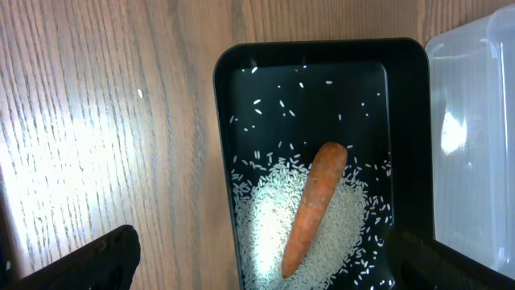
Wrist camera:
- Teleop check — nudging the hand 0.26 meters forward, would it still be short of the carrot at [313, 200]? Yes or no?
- No
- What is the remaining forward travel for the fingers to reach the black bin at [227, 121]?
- 13.9 centimeters
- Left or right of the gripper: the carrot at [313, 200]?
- Right
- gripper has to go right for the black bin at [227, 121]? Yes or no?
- No
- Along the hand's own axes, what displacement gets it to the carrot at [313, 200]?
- Right 4.8 centimeters / down 7.1 centimeters / forward 11.2 centimeters
